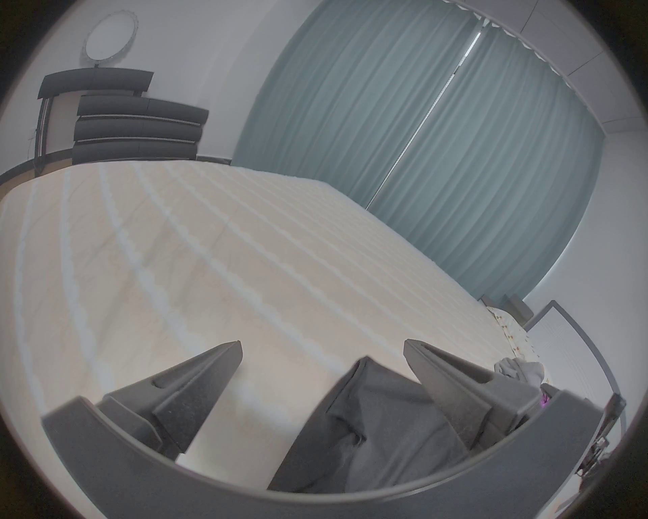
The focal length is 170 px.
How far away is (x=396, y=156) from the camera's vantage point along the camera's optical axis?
1164 millimetres

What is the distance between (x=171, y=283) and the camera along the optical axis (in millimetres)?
137

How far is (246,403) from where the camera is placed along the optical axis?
0.101 m

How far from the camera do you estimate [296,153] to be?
146.3 centimetres

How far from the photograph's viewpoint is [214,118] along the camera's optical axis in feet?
4.125

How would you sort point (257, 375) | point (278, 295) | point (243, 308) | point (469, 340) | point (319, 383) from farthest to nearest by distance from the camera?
point (469, 340)
point (278, 295)
point (243, 308)
point (319, 383)
point (257, 375)

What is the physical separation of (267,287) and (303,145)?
5.297 feet

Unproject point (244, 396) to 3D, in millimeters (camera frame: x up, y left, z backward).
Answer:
(-103, 60, -105)

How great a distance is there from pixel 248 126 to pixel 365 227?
1867mm

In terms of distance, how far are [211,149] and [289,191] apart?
1717 millimetres

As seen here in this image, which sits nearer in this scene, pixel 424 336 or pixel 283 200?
pixel 424 336

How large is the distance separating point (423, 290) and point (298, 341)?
452mm

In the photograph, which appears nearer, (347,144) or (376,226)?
(376,226)

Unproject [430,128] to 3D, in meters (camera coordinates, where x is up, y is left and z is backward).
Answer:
(0.976, -0.802, -0.988)

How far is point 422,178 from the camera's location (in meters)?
1.146

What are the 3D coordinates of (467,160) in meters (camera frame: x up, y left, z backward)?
(0.733, -1.070, -0.957)

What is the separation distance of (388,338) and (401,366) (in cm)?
4.6

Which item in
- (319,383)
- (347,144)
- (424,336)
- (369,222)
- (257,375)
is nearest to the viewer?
(257,375)

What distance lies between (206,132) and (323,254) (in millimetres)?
1986

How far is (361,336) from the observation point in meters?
0.217

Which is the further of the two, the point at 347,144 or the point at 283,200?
the point at 347,144

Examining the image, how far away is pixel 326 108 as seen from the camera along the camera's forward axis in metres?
1.220

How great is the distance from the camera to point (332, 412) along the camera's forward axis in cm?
11.3
